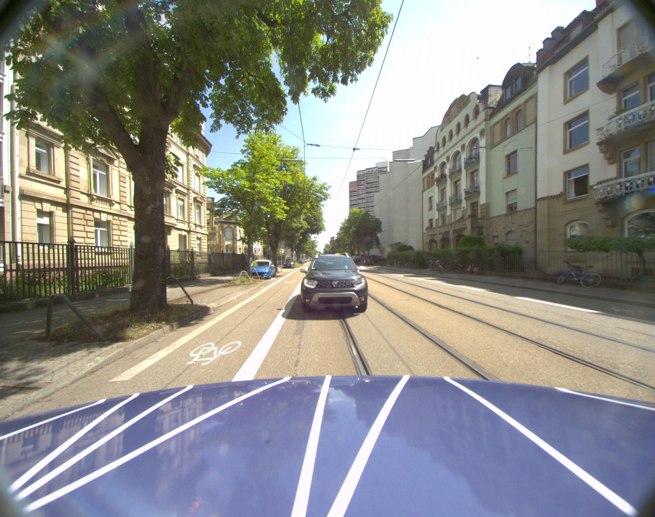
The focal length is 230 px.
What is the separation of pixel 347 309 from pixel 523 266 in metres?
17.1

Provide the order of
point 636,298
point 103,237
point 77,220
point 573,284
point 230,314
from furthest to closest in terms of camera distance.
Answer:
point 103,237, point 77,220, point 573,284, point 636,298, point 230,314

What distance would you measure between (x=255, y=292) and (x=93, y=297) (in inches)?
234

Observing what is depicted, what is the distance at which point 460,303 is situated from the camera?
789 cm

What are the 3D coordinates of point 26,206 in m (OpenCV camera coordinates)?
(-14.93, -2.68, 11.38)

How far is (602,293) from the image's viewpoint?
8841 mm

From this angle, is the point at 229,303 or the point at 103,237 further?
the point at 103,237

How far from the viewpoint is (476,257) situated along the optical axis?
703 inches

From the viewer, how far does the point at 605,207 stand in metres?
13.3

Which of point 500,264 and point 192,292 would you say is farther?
point 500,264

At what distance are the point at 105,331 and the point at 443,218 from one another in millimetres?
34883

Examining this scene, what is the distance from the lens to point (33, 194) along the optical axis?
11661 mm

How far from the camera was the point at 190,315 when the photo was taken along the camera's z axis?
6464 millimetres

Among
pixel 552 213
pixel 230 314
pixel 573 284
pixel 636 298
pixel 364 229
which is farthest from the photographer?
pixel 364 229

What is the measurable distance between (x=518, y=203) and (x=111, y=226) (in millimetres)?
31958

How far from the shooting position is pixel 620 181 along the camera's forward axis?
40.1ft

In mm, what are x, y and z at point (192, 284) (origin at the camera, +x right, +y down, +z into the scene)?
(-8156, 1425, 13818)

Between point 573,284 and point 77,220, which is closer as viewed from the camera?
point 573,284

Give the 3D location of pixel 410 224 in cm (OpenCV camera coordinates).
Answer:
(1589, -708, 4455)

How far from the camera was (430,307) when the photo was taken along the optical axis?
24.5 feet

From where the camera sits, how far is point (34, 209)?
11.7 m

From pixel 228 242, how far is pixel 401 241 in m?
36.1

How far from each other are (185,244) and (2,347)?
23.6 meters
